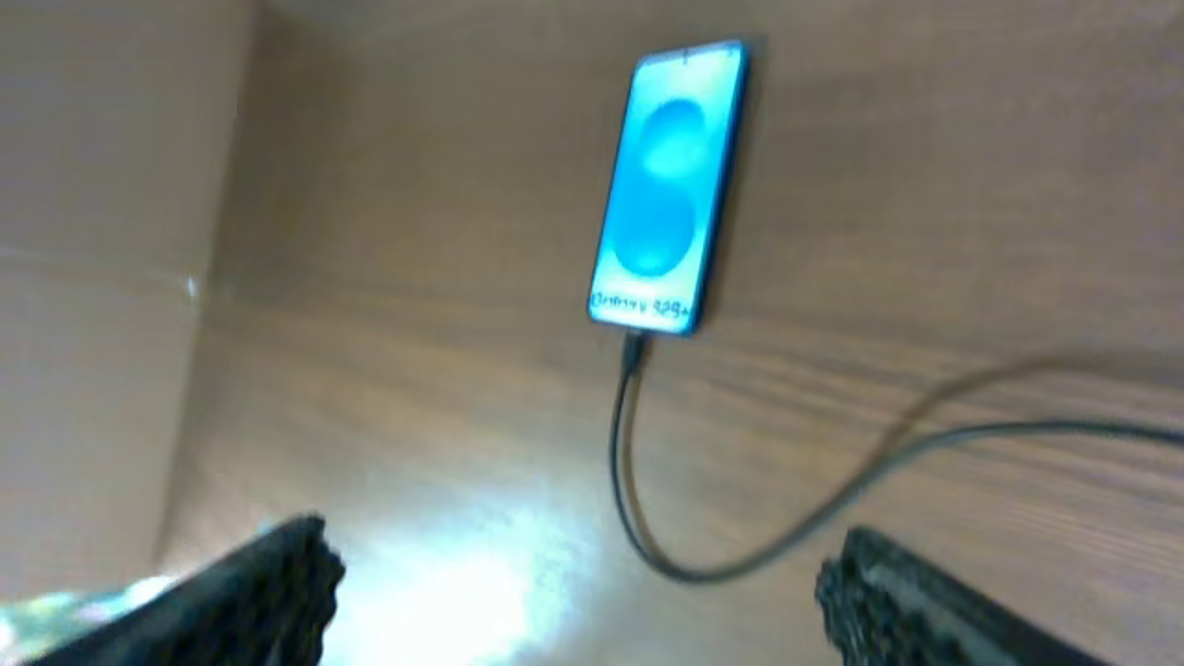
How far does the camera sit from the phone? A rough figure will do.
34 centimetres.
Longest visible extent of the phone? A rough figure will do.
16 centimetres.
